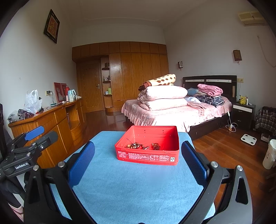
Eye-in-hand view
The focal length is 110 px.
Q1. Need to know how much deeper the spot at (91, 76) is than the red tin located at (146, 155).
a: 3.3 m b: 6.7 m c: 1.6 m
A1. a

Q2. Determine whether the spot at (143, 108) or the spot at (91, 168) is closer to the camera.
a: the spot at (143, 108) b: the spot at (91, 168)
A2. b

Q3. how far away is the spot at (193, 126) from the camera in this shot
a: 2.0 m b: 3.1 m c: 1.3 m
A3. c

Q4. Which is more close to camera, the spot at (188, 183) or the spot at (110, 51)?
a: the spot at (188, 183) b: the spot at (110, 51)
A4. a

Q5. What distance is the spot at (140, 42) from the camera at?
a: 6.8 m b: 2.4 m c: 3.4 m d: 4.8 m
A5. c

